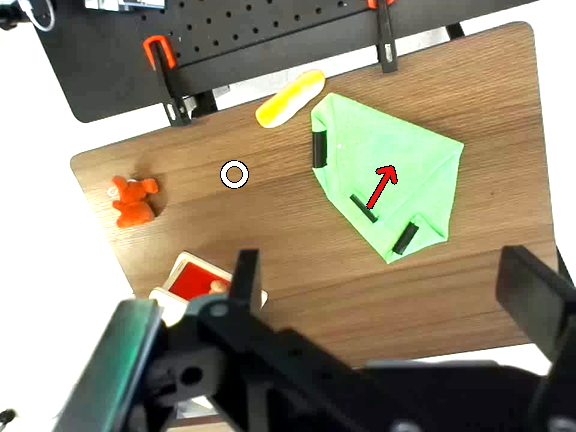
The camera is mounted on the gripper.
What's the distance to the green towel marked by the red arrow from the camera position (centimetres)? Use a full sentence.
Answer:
The green towel marked by the red arrow is at a depth of 57 cm.
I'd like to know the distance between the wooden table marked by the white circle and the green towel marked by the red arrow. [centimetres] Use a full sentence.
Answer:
The distance of the wooden table marked by the white circle from the green towel marked by the red arrow is about 22 cm.
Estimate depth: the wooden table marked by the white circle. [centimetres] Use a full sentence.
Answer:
Looking through the camera, the wooden table marked by the white circle is about 62 cm away.
